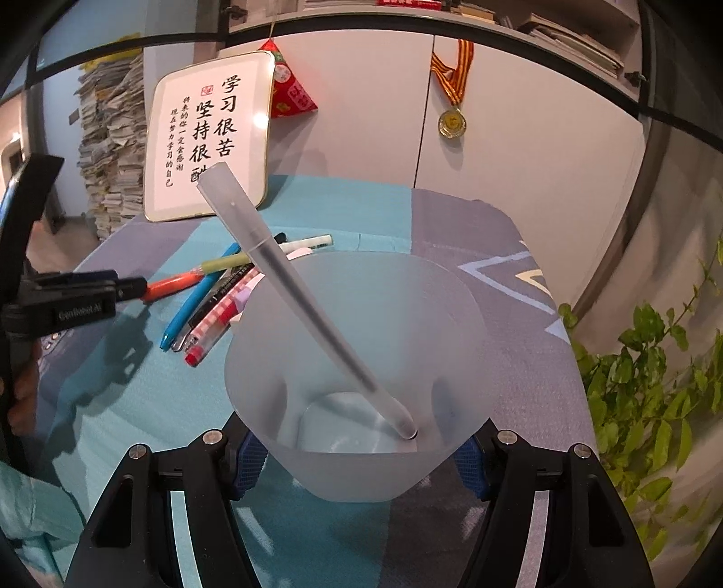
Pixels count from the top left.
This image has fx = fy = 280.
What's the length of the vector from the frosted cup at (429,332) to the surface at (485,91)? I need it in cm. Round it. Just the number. 56
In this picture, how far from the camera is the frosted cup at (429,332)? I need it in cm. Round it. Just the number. 11
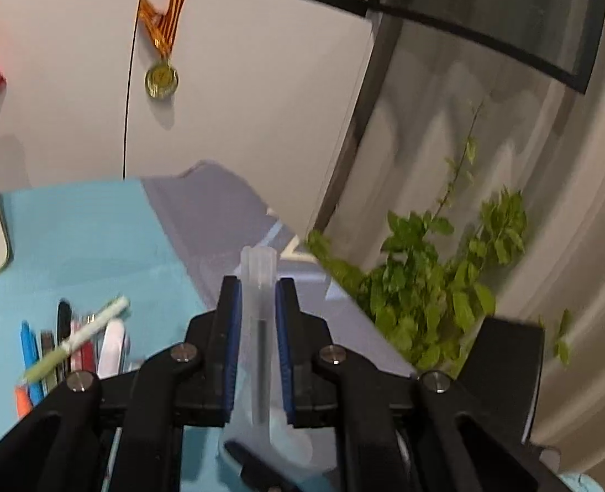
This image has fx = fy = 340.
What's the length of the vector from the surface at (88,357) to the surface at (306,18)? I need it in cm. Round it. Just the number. 68
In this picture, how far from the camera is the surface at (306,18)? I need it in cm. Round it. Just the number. 57
